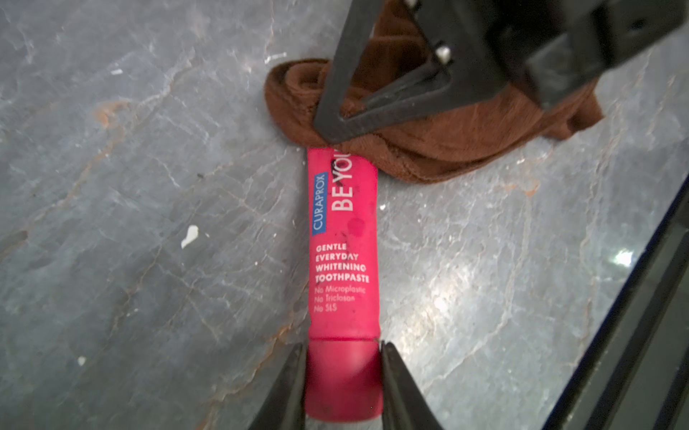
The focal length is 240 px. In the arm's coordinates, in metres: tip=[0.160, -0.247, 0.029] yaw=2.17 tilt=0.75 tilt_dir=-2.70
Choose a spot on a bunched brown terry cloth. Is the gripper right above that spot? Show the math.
Bunched brown terry cloth: pixel (429, 141)
Going straight down, the gripper lands at: (334, 339)
Offset right in the image: about 0.044 m
Offset up in the image: about 0.090 m
Image right, in the arm's axes = (cos(yaw), sin(yaw)) = (cos(2.17), sin(2.17)) = (-0.564, 0.826)
Image up, in the arm's axes = (-sin(yaw), cos(yaw)) = (-0.826, -0.564)
Move = offset right * image right + offset up * image up = 0.044 * (-0.564, 0.826) + 0.090 * (-0.826, -0.564) = (-0.099, -0.014) m
Goal = tip + move = (0.160, -0.247) + (-0.099, -0.014) = (0.061, -0.261) m
Length of the move = sqrt((-0.099)^2 + (-0.014)^2) = 0.100 m
Lined up (within 0.02 m)? 0.100 >= 0.02, so no
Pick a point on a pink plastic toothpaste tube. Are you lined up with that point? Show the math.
Pink plastic toothpaste tube: pixel (341, 260)
Going straight down, the gripper lands at: (334, 339)
Offset right in the image: about -0.002 m
Offset up in the image: about 0.033 m
Image right, in the arm's axes = (cos(yaw), sin(yaw)) = (cos(2.17), sin(2.17)) = (-0.564, 0.826)
Image up, in the arm's axes = (-sin(yaw), cos(yaw)) = (-0.826, -0.564)
Move = offset right * image right + offset up * image up = -0.002 * (-0.564, 0.826) + 0.033 * (-0.826, -0.564) = (-0.026, -0.020) m
Goal = tip + move = (0.160, -0.247) + (-0.026, -0.020) = (0.134, -0.267) m
Length of the move = sqrt((-0.026)^2 + (-0.020)^2) = 0.033 m
Lined up (within 0.02 m)? 0.033 >= 0.02, so no
